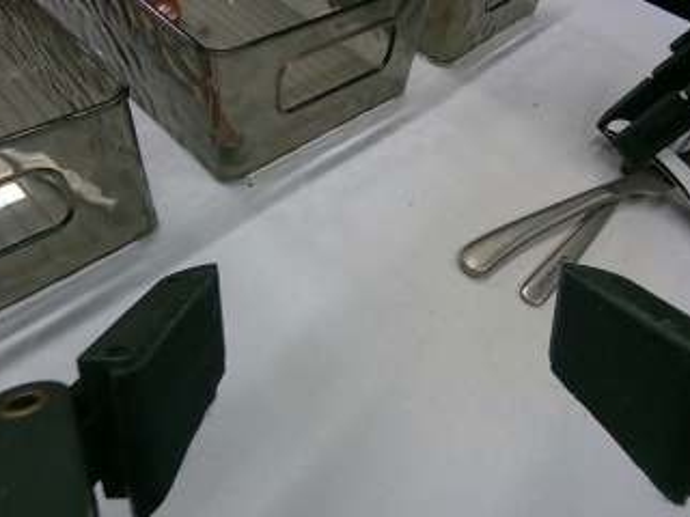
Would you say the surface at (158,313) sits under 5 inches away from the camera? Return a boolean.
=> true
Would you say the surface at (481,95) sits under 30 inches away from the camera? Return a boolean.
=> true
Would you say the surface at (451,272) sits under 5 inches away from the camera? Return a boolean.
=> false
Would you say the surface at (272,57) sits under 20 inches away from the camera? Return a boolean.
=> true
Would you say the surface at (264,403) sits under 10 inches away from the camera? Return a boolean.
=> true
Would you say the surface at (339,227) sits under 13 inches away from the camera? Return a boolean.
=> true
